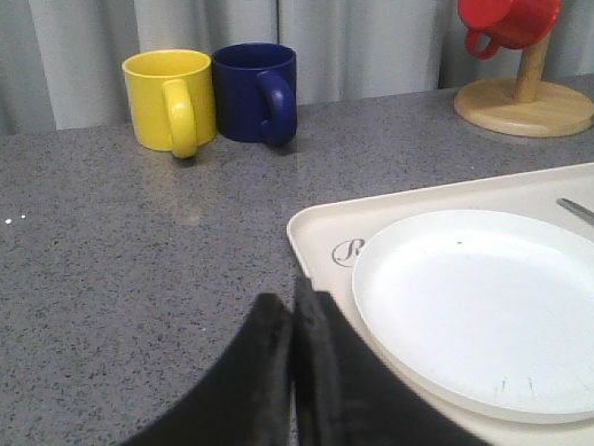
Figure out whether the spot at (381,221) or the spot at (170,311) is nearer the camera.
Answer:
the spot at (170,311)
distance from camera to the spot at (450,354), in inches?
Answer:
about 13.3 inches
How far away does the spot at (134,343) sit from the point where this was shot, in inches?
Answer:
about 13.8 inches
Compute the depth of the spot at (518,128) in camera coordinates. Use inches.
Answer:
about 23.1 inches
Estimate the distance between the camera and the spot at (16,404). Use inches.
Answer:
about 12.4 inches
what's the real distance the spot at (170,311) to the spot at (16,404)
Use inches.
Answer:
about 4.0 inches
